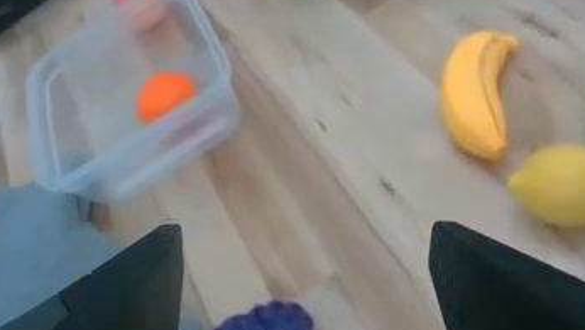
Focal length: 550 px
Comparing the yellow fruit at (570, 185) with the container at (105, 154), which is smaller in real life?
The yellow fruit
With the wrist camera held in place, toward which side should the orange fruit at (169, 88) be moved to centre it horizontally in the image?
Right
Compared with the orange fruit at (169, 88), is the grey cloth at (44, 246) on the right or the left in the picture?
Left
